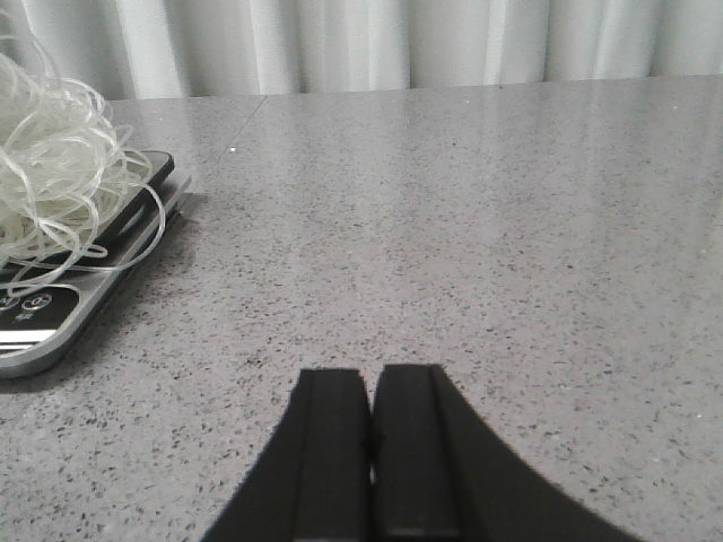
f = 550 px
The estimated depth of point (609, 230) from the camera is 32.4 centimetres.
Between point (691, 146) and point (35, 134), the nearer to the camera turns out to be point (35, 134).
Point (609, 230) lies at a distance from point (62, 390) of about 29.1 centimetres.
